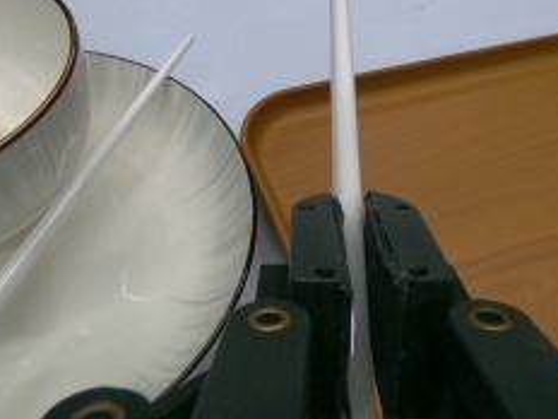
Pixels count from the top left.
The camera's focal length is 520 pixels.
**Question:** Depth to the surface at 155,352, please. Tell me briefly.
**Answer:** The surface at 155,352 sits 17.0cm from the camera.

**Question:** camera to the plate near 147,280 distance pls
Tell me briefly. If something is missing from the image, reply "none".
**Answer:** Measured from the camera, the plate near 147,280 is 19.0cm away.

